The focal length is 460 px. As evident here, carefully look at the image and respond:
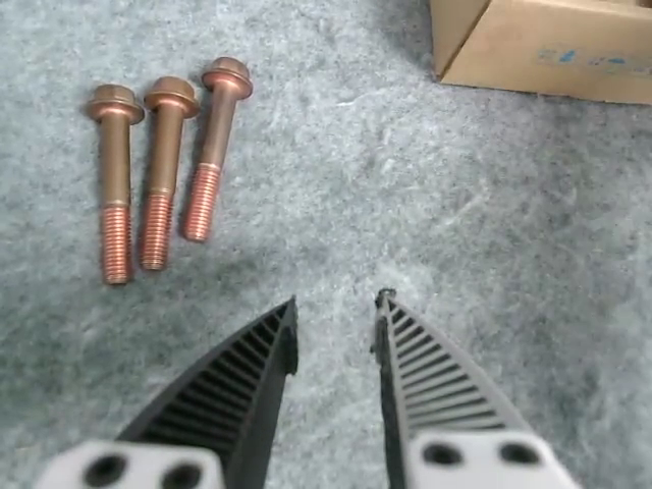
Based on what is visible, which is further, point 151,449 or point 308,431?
point 308,431

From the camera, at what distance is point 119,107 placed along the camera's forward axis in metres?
0.17

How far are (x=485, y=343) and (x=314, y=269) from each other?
0.07 meters

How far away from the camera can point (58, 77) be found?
0.605 ft

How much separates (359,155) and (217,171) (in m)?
0.06

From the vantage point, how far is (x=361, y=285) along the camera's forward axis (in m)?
0.18

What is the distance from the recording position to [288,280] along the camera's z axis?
0.17m

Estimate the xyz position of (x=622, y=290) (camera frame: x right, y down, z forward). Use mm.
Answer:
(124, 20, 193)

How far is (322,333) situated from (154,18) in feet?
0.50

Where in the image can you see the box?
(540, 46)

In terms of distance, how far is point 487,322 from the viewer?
180mm

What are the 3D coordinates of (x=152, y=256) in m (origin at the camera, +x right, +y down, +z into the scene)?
(-0.062, 0.005, 0.165)

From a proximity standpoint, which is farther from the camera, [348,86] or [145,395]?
[348,86]

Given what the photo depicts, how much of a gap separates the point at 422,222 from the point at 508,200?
4.1cm

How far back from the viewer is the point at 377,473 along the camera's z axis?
16.0 cm

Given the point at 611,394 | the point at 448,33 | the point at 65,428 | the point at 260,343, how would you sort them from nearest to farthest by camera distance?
the point at 260,343, the point at 65,428, the point at 611,394, the point at 448,33

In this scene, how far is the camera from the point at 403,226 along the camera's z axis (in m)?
0.19

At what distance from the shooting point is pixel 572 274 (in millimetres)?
192
